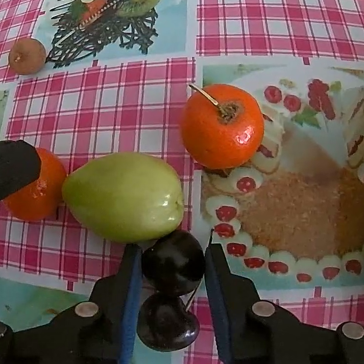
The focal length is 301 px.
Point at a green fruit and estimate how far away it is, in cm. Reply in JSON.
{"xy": [124, 203], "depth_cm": 11.2}
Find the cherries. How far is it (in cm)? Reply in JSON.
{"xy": [171, 263], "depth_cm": 11.2}
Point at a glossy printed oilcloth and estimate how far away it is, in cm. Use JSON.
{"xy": [288, 2], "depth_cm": 15.3}
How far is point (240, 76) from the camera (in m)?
0.148
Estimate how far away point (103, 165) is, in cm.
12.1
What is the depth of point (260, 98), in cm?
14.4
